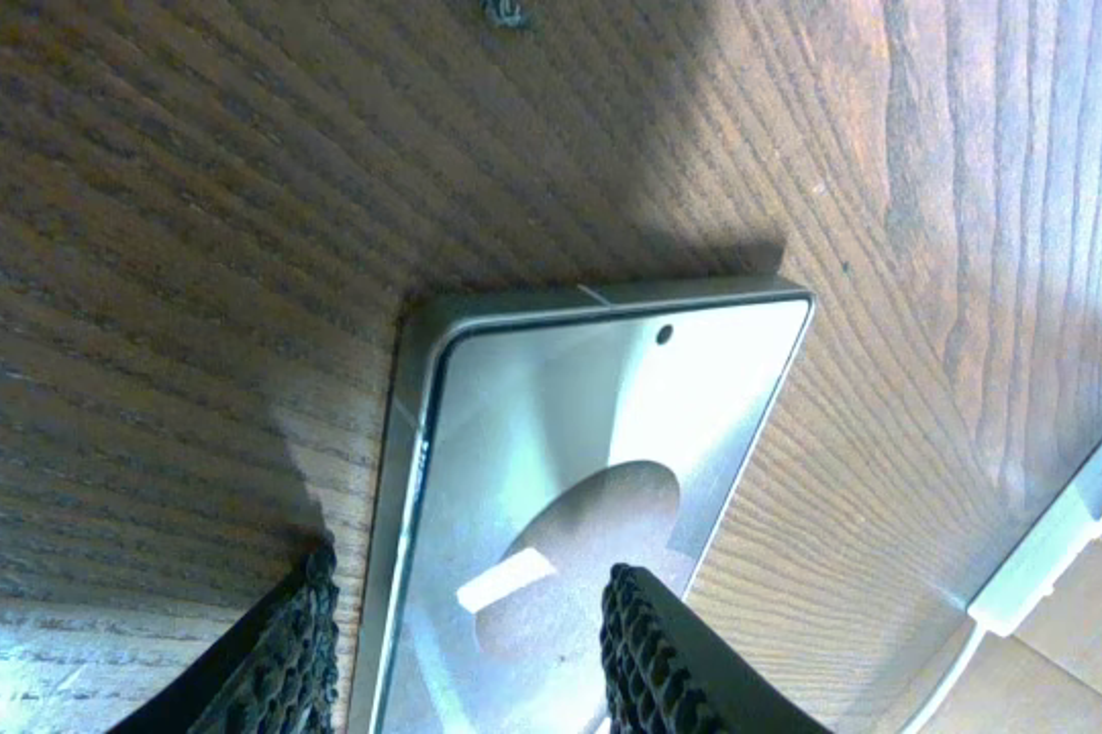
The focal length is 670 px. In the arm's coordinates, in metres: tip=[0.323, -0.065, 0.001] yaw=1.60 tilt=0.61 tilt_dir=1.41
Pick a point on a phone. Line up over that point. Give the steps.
Phone: at (588, 439)
Going straight down, the gripper lands at: (456, 575)
Error right in the picture ≈ 0.023 m
Error up in the picture ≈ 0.016 m
Picture right, in the arm's axes = (cos(yaw), sin(yaw)) = (cos(1.60), sin(1.60)) = (-0.029, 1.000)
Picture up, in the arm's axes = (-sin(yaw), cos(yaw)) = (-1.000, -0.029)
Move = error right · picture right + error up · picture up = 0.023 · (-0.029, 1.000) + 0.016 · (-1.000, -0.029) = (-0.017, 0.023) m
Goal = tip + move = (0.323, -0.065) + (-0.017, 0.023) = (0.306, -0.042) m
Length of the move = √((-0.017)² + 0.023²) = 0.029 m
Lined up before moving (within 0.02 m)? 0.029 ≥ 0.02, so no
